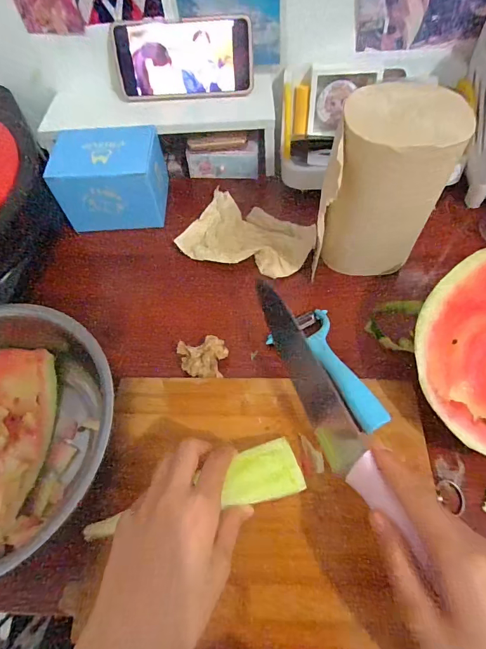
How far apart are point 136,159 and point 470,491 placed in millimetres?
474

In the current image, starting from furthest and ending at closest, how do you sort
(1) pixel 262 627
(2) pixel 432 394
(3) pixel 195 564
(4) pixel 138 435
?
1. (4) pixel 138 435
2. (2) pixel 432 394
3. (1) pixel 262 627
4. (3) pixel 195 564

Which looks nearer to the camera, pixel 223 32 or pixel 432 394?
pixel 432 394

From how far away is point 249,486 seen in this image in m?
0.299

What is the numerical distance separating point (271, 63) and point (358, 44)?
0.360ft

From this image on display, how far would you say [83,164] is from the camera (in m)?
0.429

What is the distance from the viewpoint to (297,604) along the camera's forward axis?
284mm

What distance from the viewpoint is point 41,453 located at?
1.140 feet

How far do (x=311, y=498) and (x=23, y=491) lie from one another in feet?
0.798

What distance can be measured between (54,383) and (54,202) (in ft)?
0.708

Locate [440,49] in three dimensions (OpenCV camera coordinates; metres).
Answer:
(0.245, -0.341, 0.473)

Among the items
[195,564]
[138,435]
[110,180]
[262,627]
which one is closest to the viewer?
[195,564]

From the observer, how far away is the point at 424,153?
0.301 metres

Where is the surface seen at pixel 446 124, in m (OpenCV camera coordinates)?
(0.164, -0.161, 0.306)

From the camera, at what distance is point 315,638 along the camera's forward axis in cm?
27.1

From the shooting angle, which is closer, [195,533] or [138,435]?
[195,533]

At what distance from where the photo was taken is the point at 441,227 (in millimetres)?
521

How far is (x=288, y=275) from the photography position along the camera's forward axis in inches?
17.50

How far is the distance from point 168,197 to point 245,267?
169mm

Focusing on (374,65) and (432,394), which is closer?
(432,394)

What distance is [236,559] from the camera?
29.8 cm

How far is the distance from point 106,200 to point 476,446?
0.446 metres

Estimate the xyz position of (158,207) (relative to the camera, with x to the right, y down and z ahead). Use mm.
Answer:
(-104, -143, 469)
